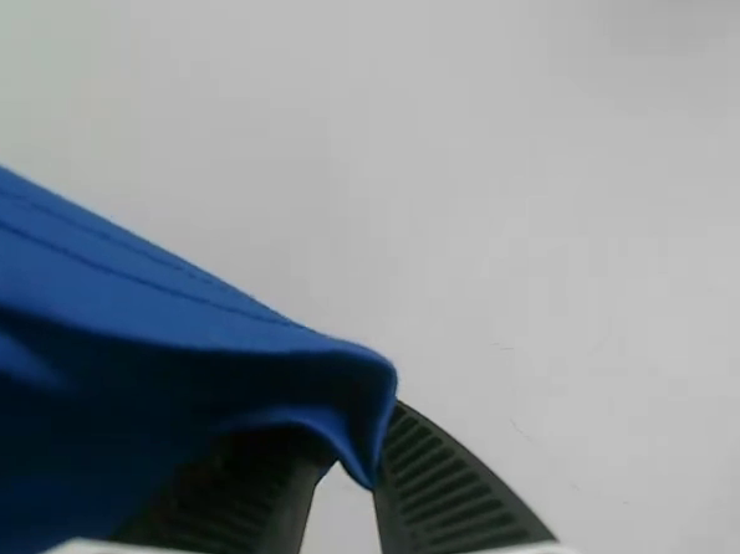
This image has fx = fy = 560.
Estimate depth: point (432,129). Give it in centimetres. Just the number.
26.6
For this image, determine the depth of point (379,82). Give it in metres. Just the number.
0.258
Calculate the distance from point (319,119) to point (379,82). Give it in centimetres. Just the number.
3.3
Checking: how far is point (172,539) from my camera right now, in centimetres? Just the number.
7.8
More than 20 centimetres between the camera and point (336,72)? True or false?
true
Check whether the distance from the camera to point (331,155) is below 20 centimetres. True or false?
false
